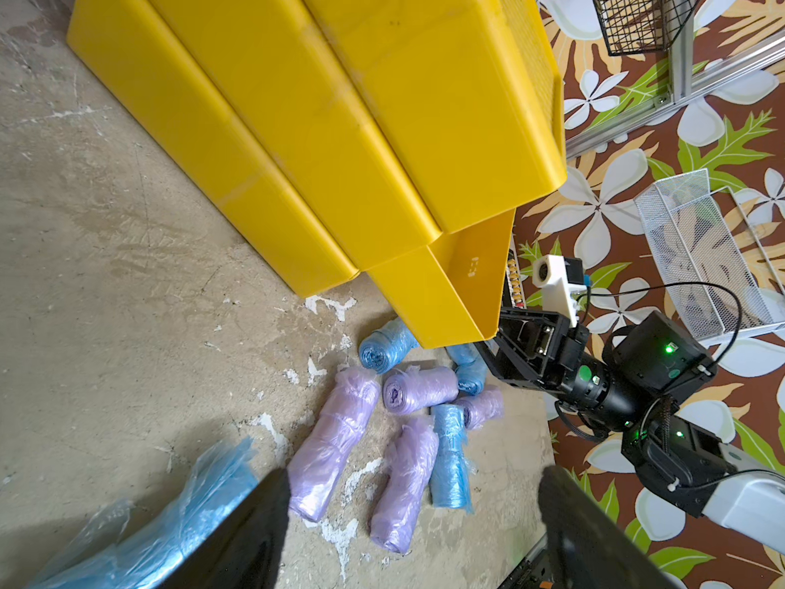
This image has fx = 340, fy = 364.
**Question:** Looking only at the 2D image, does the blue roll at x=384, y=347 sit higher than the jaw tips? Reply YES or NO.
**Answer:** YES.

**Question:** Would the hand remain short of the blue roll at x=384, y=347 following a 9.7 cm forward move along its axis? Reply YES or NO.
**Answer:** YES.

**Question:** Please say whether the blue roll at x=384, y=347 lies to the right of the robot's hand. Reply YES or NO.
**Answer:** NO.

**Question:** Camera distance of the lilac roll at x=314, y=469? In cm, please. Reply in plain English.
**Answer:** The depth is 23.5 cm.

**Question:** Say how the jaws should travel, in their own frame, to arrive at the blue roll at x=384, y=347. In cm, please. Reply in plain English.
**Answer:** In the end effector's own frame, reaching the blue roll at x=384, y=347 takes a move of 3.3 cm to the left, 9.5 cm down and 19.9 cm forward.

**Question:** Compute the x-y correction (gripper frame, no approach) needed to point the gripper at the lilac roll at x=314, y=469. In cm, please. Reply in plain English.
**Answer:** Move 7.3 cm to the left and 11.8 cm down.

